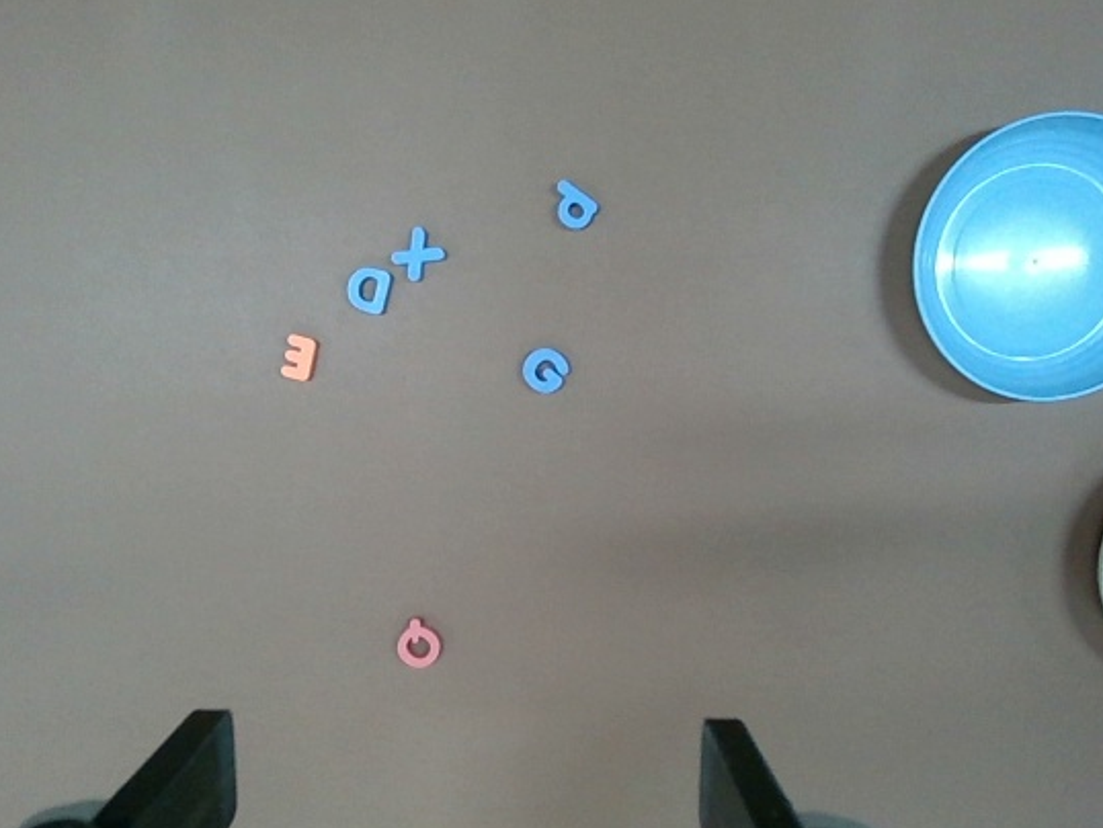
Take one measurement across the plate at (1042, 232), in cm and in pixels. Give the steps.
True size ≈ 19.8 cm
Opposite edges: (1040, 115), (1040, 400)
Size in the image = 400 - 115 = 285 px
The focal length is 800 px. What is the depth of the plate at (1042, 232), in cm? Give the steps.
Depth = focal length · true size / size in the image = 800 · 19.8 / 285 = 55.6 cm
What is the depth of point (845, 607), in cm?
61.5
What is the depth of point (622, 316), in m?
0.586
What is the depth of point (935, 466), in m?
0.600
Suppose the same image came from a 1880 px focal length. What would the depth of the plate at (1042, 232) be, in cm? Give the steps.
Depth = focal length · true size / size in the image = 1880 · 19.8 / 285 = 130.6 cm
